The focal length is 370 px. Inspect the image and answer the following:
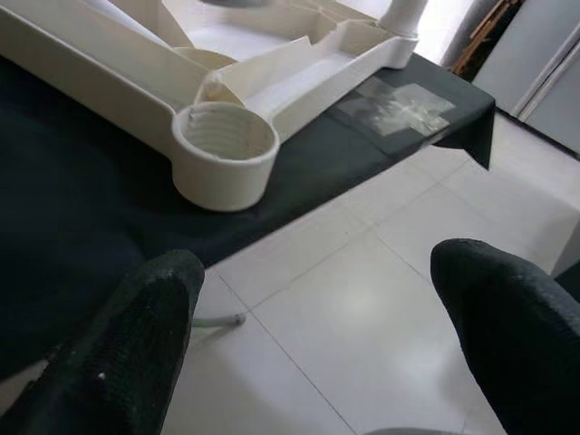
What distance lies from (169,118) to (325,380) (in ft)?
2.862

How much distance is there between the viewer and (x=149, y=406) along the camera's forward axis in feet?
0.221

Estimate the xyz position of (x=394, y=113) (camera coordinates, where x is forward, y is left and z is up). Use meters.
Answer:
(0.447, -0.121, 0.122)

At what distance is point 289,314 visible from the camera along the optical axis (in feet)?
3.469

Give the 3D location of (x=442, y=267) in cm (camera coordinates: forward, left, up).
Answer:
(9.4, -3.8, -1.4)

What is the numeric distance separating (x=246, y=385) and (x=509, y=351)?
2.961 feet

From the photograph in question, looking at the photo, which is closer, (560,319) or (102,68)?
(560,319)

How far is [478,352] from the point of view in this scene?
0.079 m

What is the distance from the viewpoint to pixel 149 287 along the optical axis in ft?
0.234

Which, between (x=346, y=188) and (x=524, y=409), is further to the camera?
(x=346, y=188)

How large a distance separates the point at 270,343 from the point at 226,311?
15.0 centimetres

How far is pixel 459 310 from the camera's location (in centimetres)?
8.7

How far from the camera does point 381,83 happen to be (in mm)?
506

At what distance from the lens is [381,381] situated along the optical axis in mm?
970

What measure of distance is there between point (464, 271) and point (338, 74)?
319mm

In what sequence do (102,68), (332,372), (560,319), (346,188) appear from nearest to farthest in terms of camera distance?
(560,319)
(102,68)
(346,188)
(332,372)

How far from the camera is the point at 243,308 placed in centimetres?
103.1

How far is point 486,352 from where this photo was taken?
0.076m

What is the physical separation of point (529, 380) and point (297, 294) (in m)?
1.077

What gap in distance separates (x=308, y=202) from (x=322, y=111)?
0.147 meters

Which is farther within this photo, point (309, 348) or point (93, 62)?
point (309, 348)

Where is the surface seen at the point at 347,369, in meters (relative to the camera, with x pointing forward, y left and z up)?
(0.971, -0.139, -0.414)

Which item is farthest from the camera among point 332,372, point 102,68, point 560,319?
point 332,372
